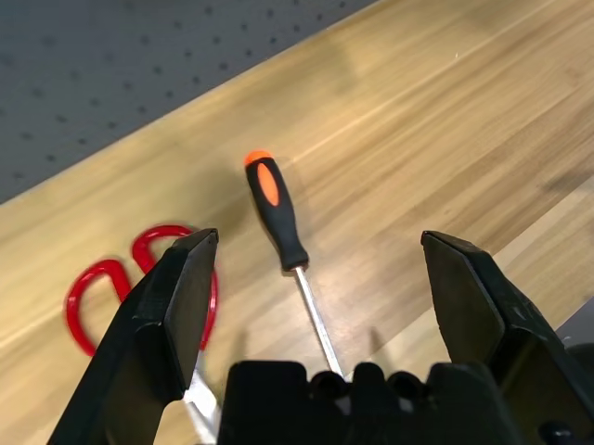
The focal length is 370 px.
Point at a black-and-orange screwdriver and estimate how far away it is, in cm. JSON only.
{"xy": [264, 178], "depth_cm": 23.7}
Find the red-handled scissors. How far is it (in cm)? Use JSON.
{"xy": [109, 268], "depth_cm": 23.3}
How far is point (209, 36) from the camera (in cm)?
25.2
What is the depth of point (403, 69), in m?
0.293
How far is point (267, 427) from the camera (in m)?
0.054
